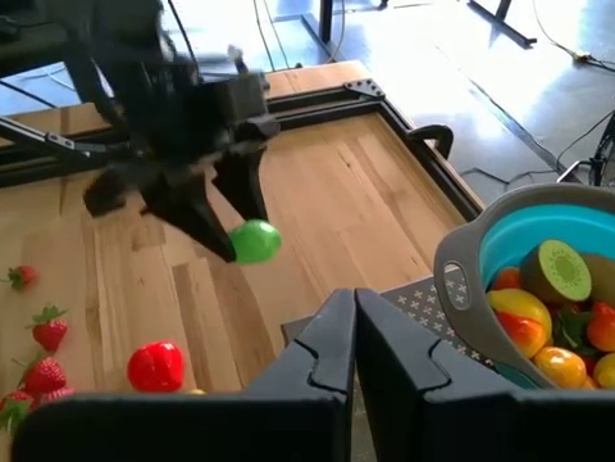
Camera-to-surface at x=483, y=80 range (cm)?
approx. 251.4 centimetres

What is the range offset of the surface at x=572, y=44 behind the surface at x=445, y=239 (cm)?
approx. 255.3 centimetres

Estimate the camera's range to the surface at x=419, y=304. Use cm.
approx. 34.6 centimetres

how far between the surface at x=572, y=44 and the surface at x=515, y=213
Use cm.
approx. 331.0 centimetres

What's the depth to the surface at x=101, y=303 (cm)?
approx. 49.2 centimetres

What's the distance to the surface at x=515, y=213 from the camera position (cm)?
approx. 32.4 centimetres

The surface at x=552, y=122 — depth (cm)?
approx. 224.9 centimetres

